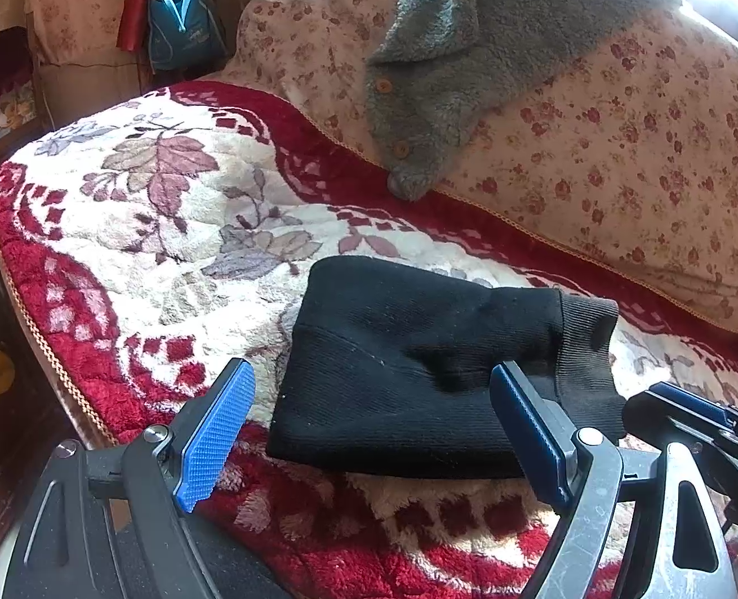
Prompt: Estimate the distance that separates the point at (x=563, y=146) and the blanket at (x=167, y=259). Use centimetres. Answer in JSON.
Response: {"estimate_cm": 56}

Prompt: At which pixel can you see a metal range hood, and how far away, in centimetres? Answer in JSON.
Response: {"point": null, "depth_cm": null}

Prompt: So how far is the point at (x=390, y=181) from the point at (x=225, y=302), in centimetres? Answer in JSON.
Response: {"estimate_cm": 31}

